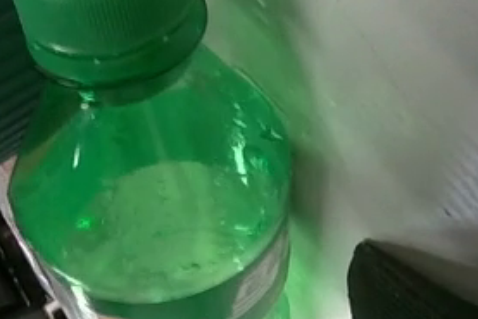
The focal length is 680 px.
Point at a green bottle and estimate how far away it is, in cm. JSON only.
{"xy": [149, 188], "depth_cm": 12.5}
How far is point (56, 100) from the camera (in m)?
0.125
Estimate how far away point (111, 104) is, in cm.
11.6
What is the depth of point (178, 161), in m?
0.124
